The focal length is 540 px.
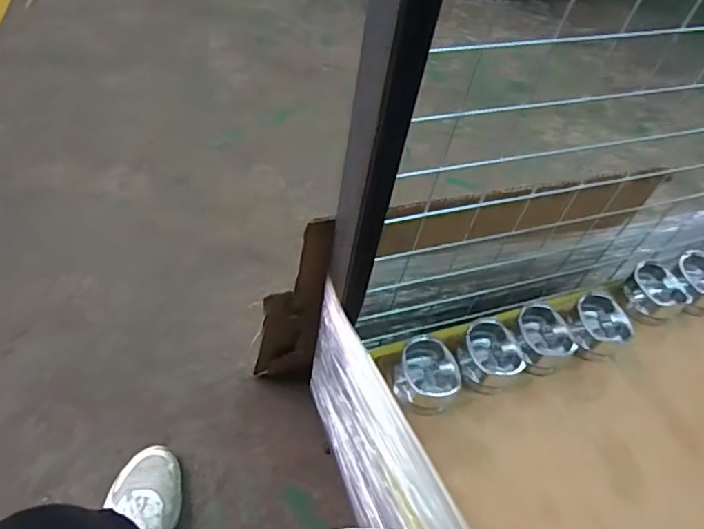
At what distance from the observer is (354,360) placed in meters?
0.54

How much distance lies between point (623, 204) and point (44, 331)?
87.7 centimetres

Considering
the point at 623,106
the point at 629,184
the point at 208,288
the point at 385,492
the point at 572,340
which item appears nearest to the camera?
the point at 385,492

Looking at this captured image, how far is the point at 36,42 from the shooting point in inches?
53.90

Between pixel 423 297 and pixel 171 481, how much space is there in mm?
438

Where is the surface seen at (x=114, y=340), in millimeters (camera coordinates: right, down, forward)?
(-397, 127, 891)

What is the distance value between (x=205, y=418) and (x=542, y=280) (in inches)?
21.67

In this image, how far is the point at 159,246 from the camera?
1.01 m

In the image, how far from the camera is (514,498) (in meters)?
0.57

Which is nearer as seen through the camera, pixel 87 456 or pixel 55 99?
pixel 87 456

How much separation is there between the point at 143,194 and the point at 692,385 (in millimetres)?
990

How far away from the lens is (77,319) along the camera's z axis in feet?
2.94

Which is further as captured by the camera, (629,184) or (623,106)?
(623,106)

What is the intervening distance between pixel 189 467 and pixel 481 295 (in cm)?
50.2

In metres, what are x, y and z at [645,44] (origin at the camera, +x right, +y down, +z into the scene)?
(0.811, -0.609, 1.514)

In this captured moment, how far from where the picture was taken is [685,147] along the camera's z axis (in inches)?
54.57

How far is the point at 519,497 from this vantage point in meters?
0.57

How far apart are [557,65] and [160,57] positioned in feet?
3.52

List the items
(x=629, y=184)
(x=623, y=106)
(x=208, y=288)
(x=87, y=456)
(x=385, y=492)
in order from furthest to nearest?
(x=623, y=106), (x=208, y=288), (x=87, y=456), (x=629, y=184), (x=385, y=492)

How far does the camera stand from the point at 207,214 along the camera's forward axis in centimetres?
108.1

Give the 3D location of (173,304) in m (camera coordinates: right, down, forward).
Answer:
(-0.323, 0.072, 0.965)

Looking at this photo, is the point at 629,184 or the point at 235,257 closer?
the point at 629,184

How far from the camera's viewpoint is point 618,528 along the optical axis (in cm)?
57.2
